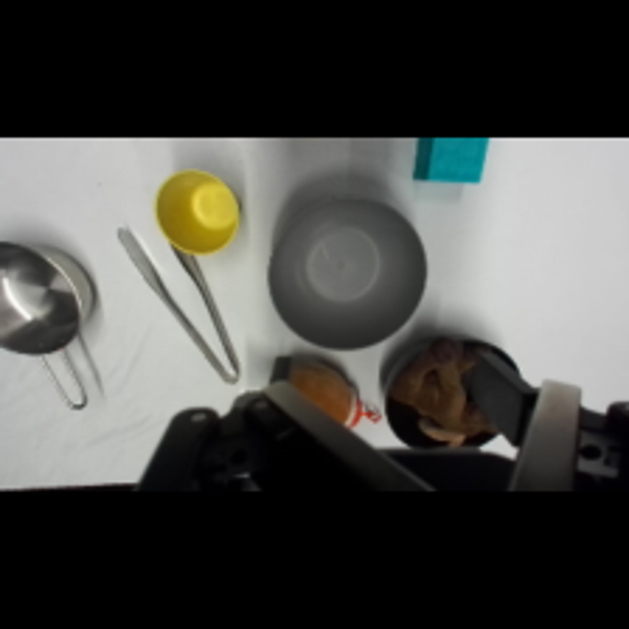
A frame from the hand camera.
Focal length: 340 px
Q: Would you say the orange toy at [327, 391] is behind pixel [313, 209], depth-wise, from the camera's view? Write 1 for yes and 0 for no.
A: 1
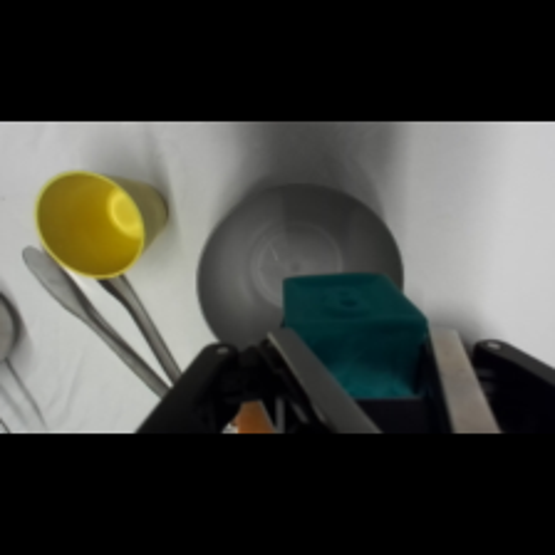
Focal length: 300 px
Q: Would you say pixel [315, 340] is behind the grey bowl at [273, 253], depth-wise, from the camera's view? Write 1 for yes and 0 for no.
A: 0
